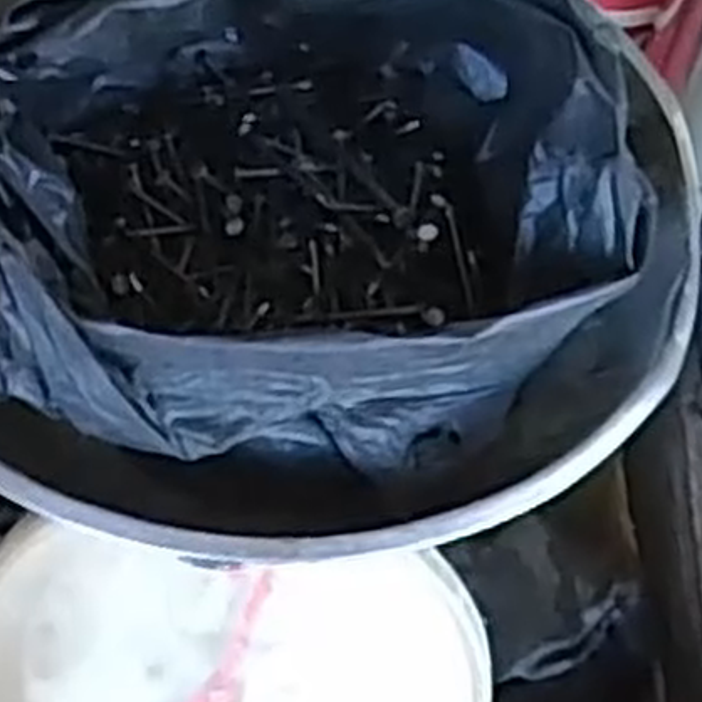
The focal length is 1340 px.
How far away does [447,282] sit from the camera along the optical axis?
384 mm

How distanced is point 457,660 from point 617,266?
0.185 meters

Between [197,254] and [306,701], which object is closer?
[197,254]

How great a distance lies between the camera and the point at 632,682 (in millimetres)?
691

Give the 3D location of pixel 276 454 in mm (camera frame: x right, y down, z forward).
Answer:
(-18, 25, 331)

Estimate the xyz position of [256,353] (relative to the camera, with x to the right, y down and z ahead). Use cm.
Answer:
(-2.2, 0.1, 30.6)

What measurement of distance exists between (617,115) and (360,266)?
0.081 m

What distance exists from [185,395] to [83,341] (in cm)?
2.8

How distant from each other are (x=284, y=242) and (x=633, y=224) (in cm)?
9.5

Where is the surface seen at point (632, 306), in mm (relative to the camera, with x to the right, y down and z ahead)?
(81, -13, 391)

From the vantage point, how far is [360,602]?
0.468 metres

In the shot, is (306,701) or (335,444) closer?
(335,444)

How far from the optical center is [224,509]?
36.7cm

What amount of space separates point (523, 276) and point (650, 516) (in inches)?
15.85

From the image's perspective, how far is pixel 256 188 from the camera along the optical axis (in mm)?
384

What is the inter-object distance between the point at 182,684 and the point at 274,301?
189 millimetres

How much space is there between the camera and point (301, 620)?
47.9 cm

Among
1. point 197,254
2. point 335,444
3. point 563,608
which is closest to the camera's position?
point 335,444

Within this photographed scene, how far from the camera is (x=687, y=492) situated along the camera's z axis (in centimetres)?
68.3

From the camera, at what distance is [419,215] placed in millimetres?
380

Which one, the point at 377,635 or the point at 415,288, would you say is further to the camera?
the point at 377,635

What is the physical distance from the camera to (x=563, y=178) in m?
0.357

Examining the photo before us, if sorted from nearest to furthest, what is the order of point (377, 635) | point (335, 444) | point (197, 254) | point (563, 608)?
1. point (335, 444)
2. point (197, 254)
3. point (377, 635)
4. point (563, 608)
